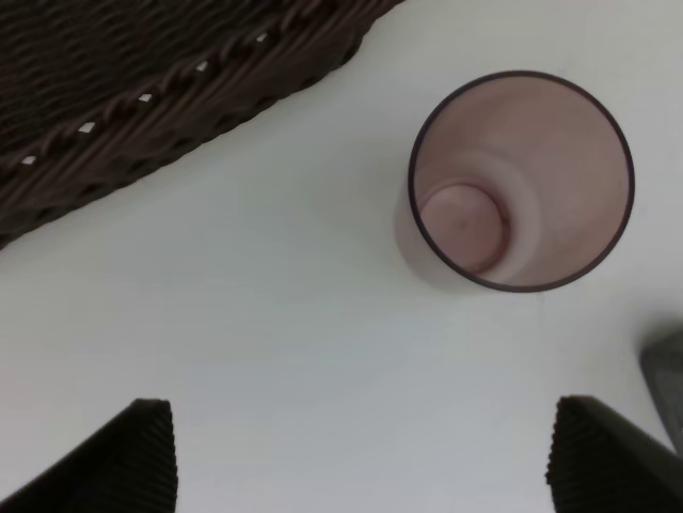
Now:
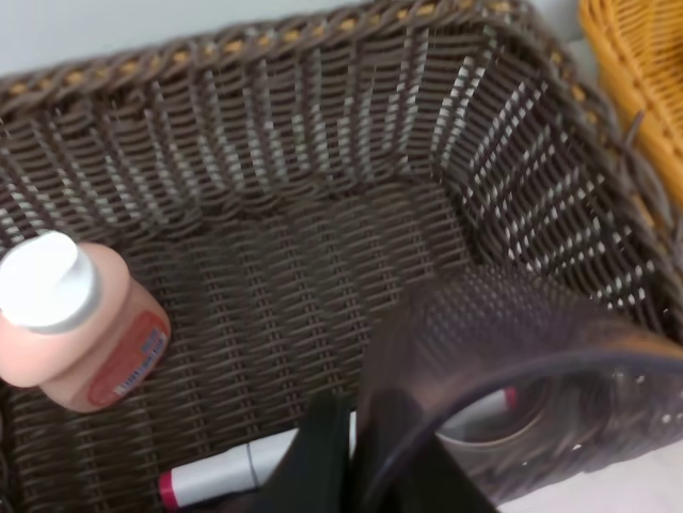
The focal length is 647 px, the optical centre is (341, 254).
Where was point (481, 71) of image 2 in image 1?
out of view
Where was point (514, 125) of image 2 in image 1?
out of view
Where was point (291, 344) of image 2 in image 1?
[84, 37]
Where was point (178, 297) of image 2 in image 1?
out of view
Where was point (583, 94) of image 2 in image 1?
out of view
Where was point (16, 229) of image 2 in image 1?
out of view
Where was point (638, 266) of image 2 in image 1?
out of view
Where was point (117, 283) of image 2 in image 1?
out of view
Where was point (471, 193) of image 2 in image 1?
out of view
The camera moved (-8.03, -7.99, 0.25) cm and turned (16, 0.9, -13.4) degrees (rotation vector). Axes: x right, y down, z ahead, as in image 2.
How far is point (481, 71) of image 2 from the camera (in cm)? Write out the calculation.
Same point in image 1: out of view, so can't triangulate
Depth by eye ~ 29.7 cm
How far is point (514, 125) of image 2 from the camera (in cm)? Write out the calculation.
Same point in image 1: out of view, so can't triangulate
Depth by eye ~ 29.6 cm
